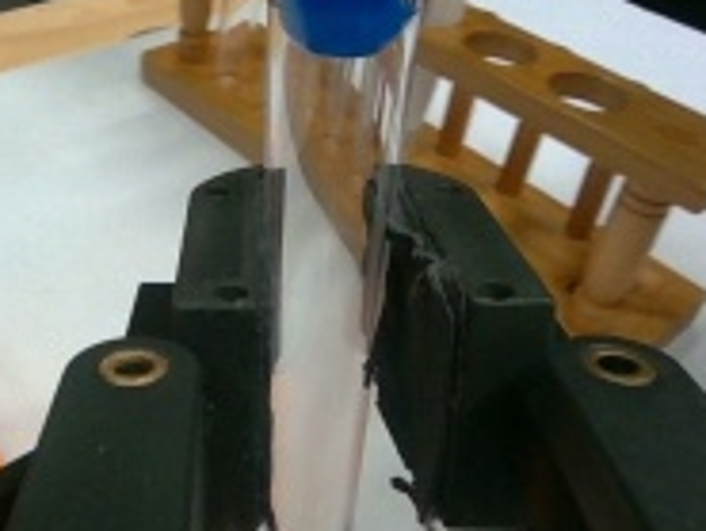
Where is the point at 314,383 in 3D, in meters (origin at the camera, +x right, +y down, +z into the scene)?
(-0.004, 0.012, 0.083)

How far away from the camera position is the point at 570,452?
0.070 m

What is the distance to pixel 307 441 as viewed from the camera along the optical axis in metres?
0.088

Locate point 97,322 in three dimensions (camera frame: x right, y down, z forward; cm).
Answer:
(-8.2, 1.8, 26.0)

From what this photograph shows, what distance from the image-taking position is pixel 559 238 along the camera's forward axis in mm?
305

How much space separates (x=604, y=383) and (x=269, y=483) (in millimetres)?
36

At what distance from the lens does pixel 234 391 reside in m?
0.078

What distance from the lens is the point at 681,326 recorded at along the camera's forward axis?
291 millimetres

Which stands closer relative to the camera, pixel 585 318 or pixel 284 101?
pixel 284 101

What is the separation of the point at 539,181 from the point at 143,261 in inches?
6.69

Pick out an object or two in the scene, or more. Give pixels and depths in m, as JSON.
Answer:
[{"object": "blue cap", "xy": [353, 1], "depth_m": 0.062}, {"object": "wooden rack", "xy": [562, 135], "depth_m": 0.232}]

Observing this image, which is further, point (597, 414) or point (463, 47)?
point (463, 47)

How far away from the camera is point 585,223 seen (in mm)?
302

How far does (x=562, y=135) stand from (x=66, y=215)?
0.174 m

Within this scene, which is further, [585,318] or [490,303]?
[585,318]

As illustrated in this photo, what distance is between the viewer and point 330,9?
0.203 ft

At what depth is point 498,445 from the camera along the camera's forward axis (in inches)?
3.23
